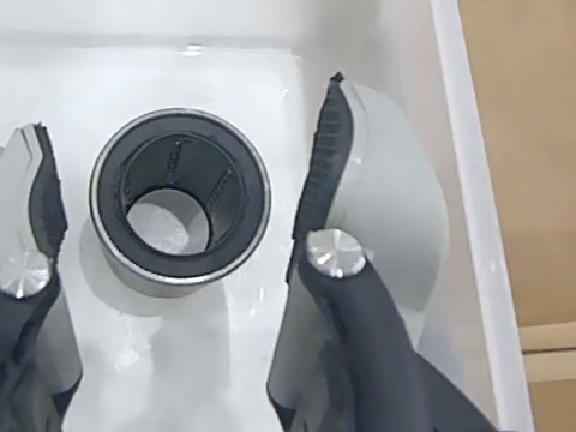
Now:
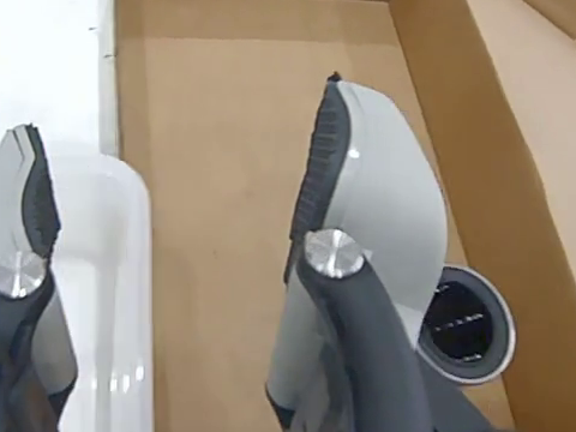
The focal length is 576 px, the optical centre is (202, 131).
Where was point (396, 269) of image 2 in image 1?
on the gripper
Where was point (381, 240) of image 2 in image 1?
moved
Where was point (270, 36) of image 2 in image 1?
out of view
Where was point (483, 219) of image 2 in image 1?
out of view
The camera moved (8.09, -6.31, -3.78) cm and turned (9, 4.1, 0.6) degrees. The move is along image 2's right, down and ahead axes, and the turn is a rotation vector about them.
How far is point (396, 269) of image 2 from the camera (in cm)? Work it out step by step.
In image 1: it moves with the camera, so can't triangulate
Depth by eye ≈ 9.8 cm
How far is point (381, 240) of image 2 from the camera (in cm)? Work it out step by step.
In image 1: it moved, so can't triangulate
Depth by eye ≈ 9.8 cm
